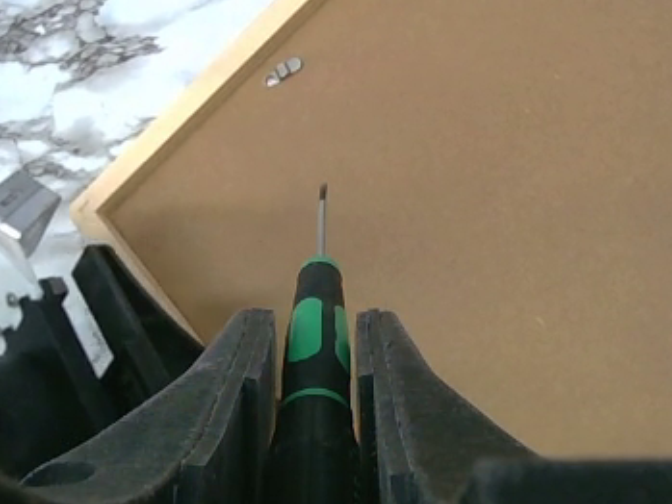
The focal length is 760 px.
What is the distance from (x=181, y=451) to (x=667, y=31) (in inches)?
13.10

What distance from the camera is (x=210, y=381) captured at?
103 millimetres

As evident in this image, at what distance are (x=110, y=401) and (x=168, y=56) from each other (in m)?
0.227

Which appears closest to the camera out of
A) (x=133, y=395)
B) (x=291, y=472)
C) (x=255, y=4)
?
(x=291, y=472)

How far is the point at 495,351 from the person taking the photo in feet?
1.111

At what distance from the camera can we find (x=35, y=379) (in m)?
0.278

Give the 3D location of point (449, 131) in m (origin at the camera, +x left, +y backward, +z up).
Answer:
(-0.055, -0.363, 0.058)

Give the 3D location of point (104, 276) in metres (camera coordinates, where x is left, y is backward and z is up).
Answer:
(0.092, -0.304, -0.009)

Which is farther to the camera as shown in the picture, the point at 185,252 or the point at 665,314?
the point at 185,252

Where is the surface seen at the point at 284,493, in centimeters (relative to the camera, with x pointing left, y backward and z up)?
(0.7, -10.4, -3.3)

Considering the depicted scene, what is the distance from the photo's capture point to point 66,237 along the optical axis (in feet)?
1.424

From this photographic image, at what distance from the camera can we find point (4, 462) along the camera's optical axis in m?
0.257

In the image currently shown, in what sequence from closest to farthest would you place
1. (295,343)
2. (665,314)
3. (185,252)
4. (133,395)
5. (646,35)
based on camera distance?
(295,343) → (133,395) → (665,314) → (646,35) → (185,252)

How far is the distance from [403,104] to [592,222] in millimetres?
108

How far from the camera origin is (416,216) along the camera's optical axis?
360mm

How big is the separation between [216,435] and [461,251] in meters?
0.276

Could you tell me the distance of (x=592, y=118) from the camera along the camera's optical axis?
343mm

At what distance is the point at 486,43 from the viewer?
0.366 meters

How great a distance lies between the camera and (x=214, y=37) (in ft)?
1.406

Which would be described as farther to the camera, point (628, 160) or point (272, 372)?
point (628, 160)

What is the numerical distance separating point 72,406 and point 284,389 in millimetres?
177

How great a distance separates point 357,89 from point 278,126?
45 mm

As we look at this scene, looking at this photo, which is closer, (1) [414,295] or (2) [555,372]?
(2) [555,372]
